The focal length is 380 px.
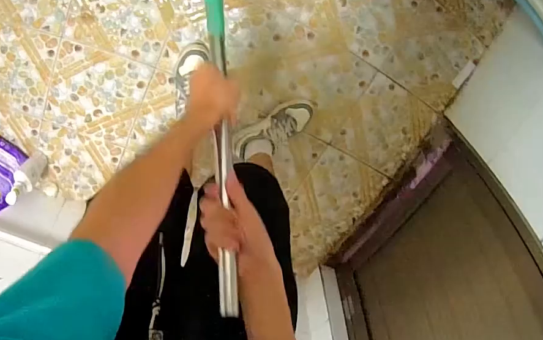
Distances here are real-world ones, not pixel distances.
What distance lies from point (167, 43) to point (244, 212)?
0.692 metres

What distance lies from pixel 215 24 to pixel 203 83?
13.4 cm

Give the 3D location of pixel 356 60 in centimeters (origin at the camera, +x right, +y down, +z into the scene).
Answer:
(25.8, -32.3, 105.9)

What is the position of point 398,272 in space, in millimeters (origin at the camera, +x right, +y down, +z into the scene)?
(459, 340, 1237)

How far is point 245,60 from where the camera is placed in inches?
40.87

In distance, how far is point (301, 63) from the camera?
106.1 centimetres

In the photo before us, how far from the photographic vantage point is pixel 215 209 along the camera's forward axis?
1.519 ft

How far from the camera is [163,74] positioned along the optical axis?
40.16 inches

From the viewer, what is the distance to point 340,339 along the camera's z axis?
122.9 centimetres

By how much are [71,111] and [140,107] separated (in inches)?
8.66

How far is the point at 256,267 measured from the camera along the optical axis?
1.450ft

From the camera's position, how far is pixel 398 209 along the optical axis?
131.9 cm

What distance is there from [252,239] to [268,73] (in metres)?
0.714

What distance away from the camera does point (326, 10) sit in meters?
0.971

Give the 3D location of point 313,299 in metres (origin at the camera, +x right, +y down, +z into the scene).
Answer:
(0.174, 0.483, 1.371)

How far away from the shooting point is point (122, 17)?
0.912 m

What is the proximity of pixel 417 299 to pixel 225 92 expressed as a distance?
0.973 metres
